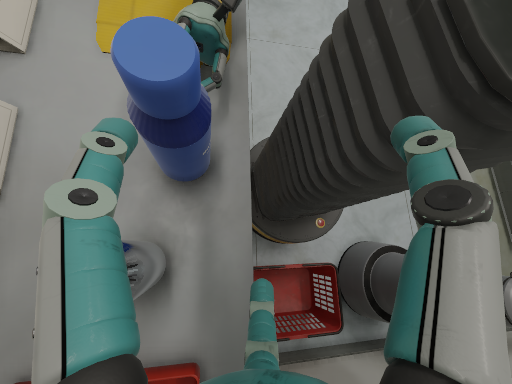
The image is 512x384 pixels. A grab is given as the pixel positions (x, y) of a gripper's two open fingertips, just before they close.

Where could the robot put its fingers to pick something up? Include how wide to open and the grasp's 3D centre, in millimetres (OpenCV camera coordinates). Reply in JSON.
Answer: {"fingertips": [[112, 86], [211, 76]], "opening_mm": 90, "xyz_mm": [-87, -106, 215]}

